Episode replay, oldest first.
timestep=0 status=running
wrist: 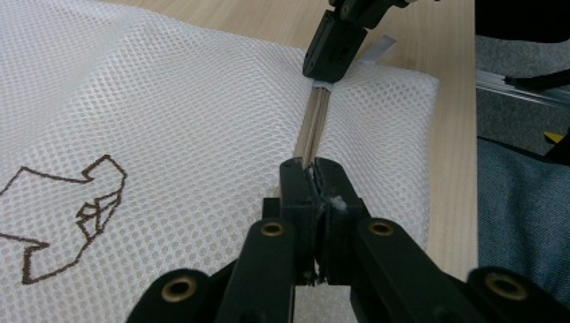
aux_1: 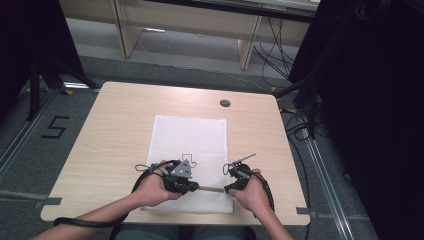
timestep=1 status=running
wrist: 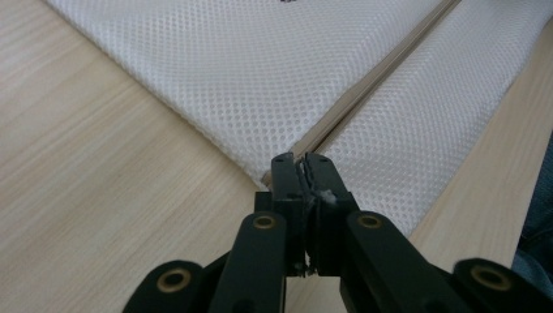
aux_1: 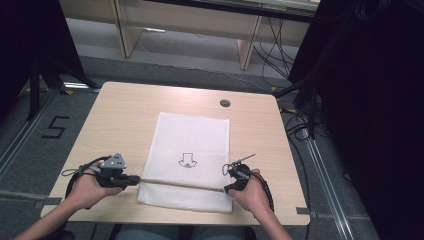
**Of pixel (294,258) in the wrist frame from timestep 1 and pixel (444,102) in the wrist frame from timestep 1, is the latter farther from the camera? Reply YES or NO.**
YES

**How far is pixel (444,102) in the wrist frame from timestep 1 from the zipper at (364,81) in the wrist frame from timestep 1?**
5.4 cm

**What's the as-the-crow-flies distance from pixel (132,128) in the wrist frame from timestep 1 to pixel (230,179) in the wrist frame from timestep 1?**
6.0 cm

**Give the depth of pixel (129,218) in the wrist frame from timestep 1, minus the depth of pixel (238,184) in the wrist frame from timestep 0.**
-2.6 cm

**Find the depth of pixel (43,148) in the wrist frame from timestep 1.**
13.9 cm

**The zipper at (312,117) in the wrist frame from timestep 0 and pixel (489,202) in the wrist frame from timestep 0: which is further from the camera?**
pixel (489,202) in the wrist frame from timestep 0

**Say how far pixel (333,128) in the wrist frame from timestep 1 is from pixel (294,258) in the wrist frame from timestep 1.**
10.3 cm

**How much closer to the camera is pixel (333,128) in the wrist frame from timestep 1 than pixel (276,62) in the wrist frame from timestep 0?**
3.1 cm

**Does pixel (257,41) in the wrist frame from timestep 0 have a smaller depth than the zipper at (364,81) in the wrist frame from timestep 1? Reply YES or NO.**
NO

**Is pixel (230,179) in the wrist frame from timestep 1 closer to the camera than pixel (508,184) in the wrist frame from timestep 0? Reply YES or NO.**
YES

